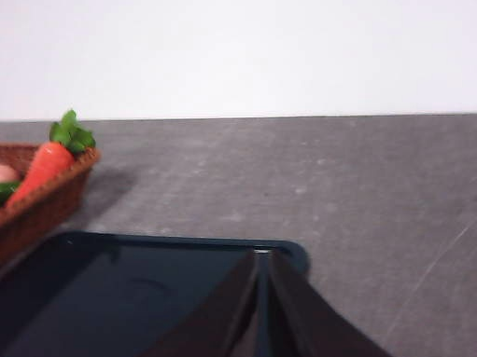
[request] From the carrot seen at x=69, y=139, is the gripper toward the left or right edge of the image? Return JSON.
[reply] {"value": "right"}
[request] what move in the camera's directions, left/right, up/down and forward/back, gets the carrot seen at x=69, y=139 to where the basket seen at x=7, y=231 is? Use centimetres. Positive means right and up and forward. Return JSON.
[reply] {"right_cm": -1.0, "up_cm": -8.9, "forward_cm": -10.4}
